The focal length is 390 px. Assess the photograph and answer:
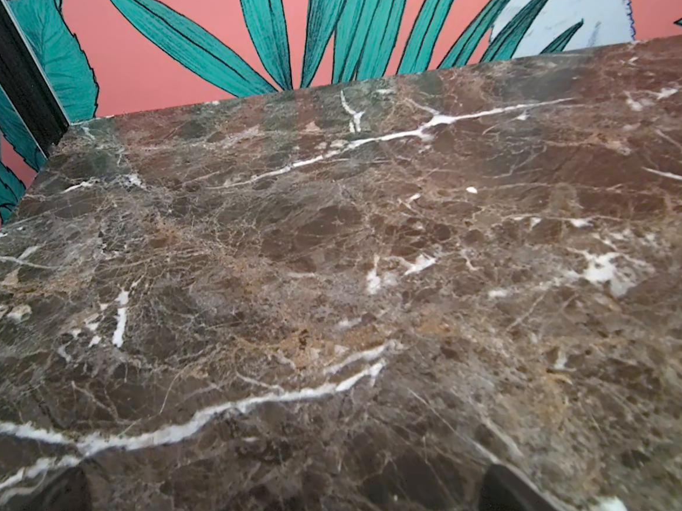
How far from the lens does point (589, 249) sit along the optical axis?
0.235m

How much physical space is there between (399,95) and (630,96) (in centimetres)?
16.9

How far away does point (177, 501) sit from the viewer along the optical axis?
0.153 meters

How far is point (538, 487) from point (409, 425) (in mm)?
48

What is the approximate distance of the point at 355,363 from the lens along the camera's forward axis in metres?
0.193

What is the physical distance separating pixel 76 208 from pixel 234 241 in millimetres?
141

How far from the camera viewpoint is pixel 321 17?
377 mm

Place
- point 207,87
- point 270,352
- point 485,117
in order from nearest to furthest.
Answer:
point 270,352 → point 485,117 → point 207,87

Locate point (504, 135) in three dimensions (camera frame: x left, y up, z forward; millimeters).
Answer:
(-116, 82, 310)

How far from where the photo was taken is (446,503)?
15.4cm

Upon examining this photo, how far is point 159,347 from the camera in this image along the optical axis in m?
0.200

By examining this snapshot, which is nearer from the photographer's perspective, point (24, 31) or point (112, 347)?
point (112, 347)

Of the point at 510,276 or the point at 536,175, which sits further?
the point at 536,175

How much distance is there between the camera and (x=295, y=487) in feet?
0.514

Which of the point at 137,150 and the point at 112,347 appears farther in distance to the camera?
the point at 137,150

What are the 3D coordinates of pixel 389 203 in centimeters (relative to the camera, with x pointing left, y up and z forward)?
(-3.0, 3.2, 26.8)

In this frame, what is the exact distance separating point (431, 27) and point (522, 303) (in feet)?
0.971

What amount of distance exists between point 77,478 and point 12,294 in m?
0.214

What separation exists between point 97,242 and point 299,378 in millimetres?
176

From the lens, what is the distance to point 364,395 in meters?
0.182

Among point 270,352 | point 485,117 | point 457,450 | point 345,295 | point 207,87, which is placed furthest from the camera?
point 207,87

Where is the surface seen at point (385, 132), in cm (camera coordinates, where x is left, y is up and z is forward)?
(-3.3, 9.1, 32.5)

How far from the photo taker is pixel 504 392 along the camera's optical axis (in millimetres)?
182
